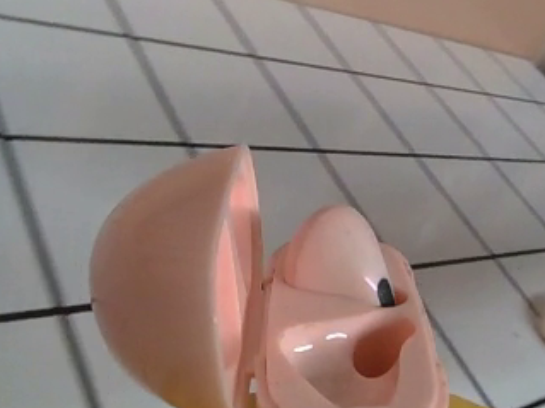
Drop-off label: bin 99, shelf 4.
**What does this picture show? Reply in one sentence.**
An open pink earbud case with one earbud inside it, seen against a white tiled surface with dark grout lines.

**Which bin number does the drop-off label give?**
Bin 99

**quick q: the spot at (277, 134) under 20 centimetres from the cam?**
no

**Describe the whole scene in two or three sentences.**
A pink earbud case with its rounded lid open is in the lower part of the view, holding one pink earbud beside an empty slot. Behind it is a surface of white tiles separated by dark lines. A peach-coloured area shows along the top right, and bits of yellow show at the bottom edge.

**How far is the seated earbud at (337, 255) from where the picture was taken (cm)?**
8.5 centimetres

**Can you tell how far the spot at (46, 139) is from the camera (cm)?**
33.7 centimetres

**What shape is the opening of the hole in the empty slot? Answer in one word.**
Round

